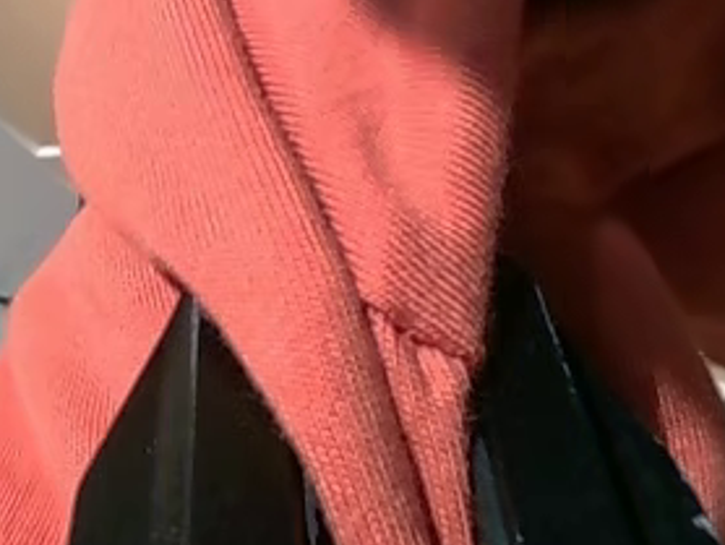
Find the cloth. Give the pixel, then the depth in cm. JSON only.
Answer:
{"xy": [285, 176], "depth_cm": 9.4}

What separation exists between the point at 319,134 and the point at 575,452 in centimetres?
3.6

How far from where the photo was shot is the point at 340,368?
88 mm

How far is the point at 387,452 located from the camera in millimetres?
86

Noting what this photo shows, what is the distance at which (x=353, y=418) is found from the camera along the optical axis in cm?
8.7

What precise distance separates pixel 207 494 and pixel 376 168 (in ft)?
0.111

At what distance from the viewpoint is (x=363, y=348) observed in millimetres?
90

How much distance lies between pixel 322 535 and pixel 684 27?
8.1cm

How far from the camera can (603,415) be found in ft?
0.289

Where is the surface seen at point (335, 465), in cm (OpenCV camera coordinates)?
(-0.2, 1.6, 8.6)

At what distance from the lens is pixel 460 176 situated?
0.093m

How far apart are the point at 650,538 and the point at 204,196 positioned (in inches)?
1.85

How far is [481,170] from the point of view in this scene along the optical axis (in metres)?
0.094

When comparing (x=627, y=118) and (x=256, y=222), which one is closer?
(x=256, y=222)

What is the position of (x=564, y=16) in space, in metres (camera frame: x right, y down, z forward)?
(0.023, -0.030, 0.120)

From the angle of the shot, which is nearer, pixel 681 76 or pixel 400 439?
pixel 400 439

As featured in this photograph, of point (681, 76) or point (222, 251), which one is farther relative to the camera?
point (681, 76)

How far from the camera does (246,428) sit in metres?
0.086
